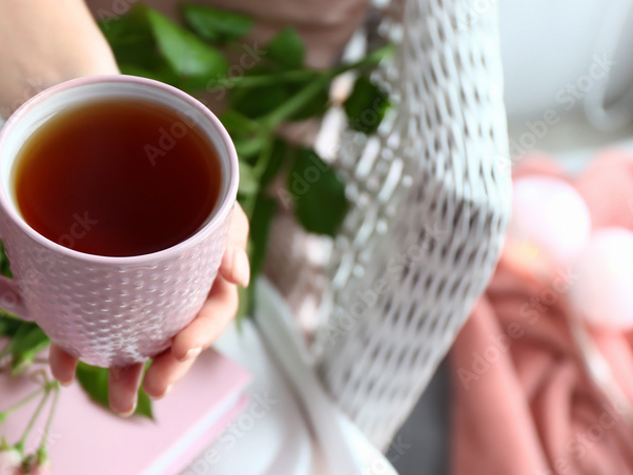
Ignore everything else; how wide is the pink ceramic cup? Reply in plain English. Something like 9.6 cm.
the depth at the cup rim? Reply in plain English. Roughly 35.7 cm from the viewpoint.
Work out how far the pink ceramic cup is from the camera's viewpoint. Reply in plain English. 36.9 cm or so.
